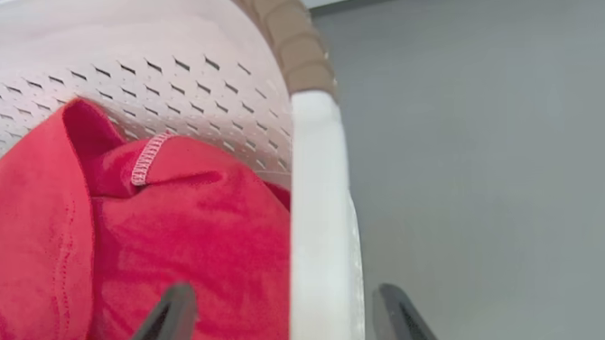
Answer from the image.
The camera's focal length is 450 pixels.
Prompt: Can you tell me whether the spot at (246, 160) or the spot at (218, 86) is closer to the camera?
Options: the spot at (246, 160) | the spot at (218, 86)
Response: the spot at (218, 86)

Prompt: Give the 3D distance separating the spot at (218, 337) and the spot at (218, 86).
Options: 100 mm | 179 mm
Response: 100 mm

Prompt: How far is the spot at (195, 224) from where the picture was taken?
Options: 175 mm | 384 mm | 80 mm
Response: 175 mm

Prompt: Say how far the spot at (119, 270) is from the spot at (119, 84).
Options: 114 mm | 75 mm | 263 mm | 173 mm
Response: 75 mm

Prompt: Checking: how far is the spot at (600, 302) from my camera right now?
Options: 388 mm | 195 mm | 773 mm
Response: 195 mm

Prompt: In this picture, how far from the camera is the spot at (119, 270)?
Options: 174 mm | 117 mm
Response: 174 mm

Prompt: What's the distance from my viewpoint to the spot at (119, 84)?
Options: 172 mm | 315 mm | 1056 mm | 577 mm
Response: 172 mm

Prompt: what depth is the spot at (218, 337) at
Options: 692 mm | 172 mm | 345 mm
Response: 172 mm

